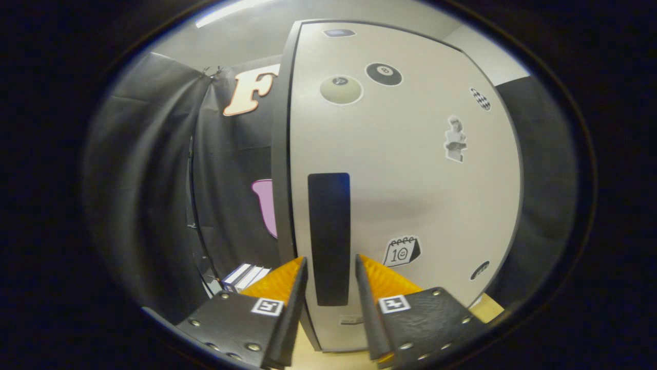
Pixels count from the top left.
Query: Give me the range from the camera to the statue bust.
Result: 0.144 m.
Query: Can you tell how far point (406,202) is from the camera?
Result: 0.151 m.
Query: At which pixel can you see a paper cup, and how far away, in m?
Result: Not in the image.
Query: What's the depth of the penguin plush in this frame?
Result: Not visible.
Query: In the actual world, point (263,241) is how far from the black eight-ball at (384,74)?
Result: 0.697 m.
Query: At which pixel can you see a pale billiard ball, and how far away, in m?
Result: (341,89), 0.139 m
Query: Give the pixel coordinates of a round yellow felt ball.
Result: No round yellow felt ball in view.
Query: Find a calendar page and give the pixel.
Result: (402,251)
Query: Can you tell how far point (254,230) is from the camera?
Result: 0.611 m.
